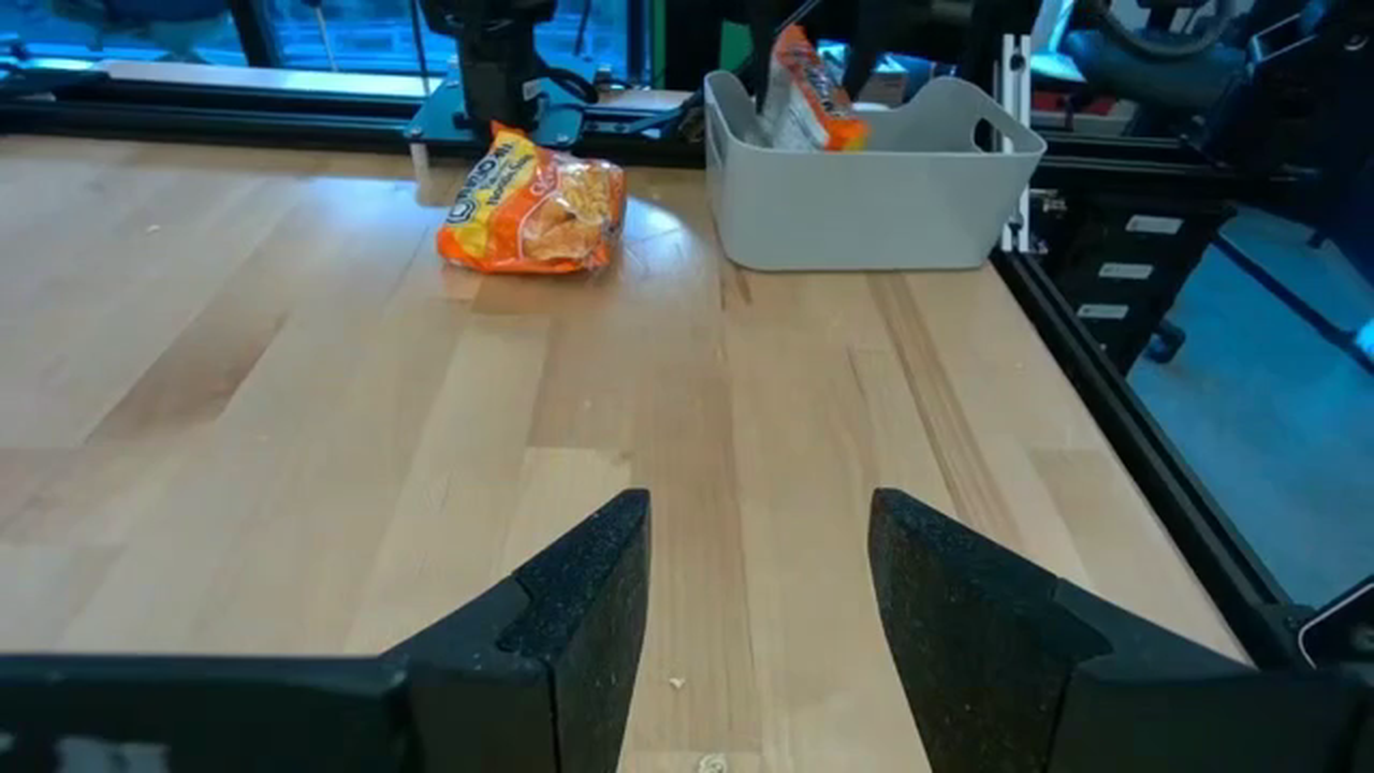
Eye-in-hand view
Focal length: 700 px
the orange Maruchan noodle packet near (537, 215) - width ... 9.9 cm
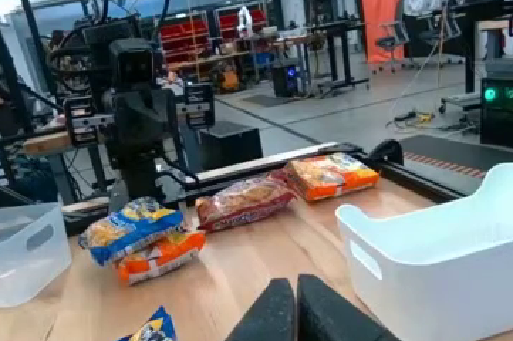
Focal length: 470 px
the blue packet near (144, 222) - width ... 9.9 cm
